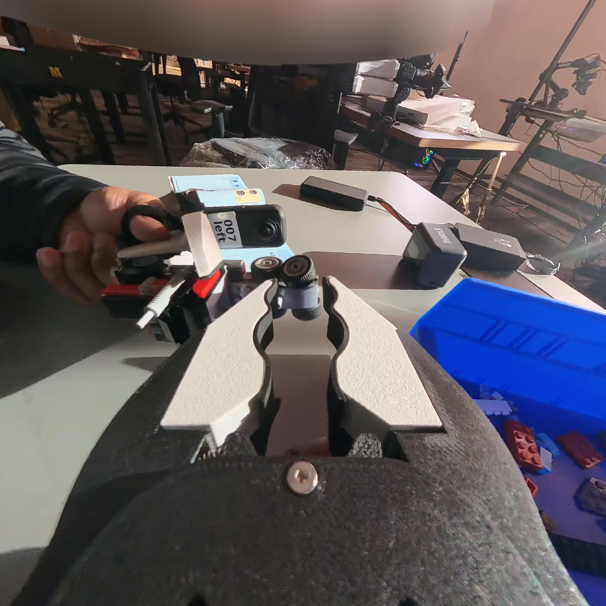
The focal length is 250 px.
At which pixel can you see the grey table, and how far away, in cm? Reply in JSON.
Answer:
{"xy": [344, 229], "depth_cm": 43.1}

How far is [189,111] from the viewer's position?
3516 millimetres

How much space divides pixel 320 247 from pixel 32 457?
1.145ft

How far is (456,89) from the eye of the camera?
346.0 cm

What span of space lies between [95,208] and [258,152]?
87.7 centimetres

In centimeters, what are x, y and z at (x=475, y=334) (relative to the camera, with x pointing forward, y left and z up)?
(21.8, -14.8, -2.7)

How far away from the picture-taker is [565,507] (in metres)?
0.18

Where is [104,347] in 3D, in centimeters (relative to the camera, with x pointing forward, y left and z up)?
(22.3, 17.4, -3.9)

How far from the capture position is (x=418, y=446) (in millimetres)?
60

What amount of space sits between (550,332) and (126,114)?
4.73m

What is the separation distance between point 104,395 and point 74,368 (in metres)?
0.04

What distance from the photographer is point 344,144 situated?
3.115 feet

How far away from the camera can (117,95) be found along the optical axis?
3.31 meters

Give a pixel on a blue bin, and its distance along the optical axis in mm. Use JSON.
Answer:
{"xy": [508, 328], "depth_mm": 207}

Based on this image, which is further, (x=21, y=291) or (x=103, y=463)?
(x=21, y=291)

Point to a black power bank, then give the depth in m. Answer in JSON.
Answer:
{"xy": [334, 193], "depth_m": 0.481}

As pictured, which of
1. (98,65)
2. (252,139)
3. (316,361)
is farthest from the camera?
(98,65)

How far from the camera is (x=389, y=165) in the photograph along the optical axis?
364.6 centimetres

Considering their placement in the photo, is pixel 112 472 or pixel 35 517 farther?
pixel 35 517

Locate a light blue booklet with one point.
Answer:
(210, 187)

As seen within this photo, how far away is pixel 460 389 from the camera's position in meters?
0.07
